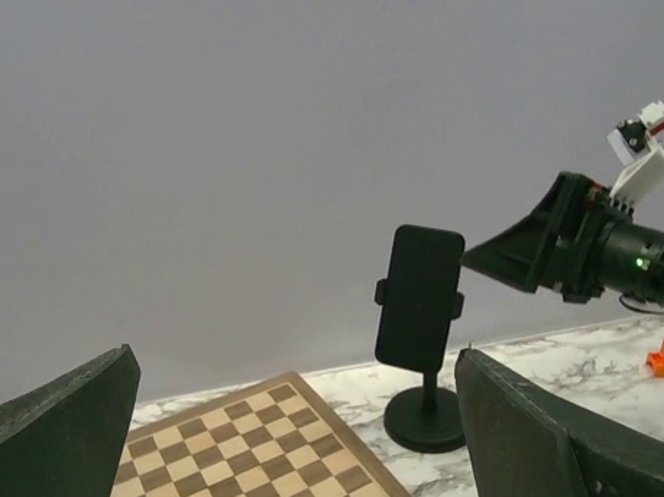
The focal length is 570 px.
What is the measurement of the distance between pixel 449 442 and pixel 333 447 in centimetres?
13.5

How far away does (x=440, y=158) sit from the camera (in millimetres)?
734

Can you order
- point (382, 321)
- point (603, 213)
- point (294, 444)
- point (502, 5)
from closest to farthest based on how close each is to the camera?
point (603, 213), point (382, 321), point (294, 444), point (502, 5)

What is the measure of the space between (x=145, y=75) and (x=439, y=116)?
34.8 centimetres

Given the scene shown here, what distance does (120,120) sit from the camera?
641 millimetres

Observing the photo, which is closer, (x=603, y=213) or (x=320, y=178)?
(x=603, y=213)

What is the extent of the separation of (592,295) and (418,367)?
0.585 ft

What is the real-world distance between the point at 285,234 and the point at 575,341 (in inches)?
18.07

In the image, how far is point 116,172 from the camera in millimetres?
660

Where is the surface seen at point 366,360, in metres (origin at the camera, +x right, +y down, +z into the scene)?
(0.051, 0.165, 0.825)

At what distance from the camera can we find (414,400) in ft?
2.308

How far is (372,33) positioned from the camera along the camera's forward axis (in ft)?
2.177

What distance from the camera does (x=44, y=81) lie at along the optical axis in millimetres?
611

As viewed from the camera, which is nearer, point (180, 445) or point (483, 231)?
point (180, 445)

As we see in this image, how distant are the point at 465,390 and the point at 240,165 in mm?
580

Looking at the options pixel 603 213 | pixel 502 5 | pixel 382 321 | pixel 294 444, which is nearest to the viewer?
pixel 603 213

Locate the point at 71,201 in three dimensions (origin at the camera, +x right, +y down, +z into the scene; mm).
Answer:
(-305, -55, 661)

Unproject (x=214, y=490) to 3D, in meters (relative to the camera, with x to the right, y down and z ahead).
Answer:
(-0.125, 0.258, 0.580)

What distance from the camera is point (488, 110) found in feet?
2.377

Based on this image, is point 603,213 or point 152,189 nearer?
point 603,213

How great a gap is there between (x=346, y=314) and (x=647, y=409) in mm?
399

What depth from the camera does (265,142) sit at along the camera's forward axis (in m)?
0.682

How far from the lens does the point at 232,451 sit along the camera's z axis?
632mm
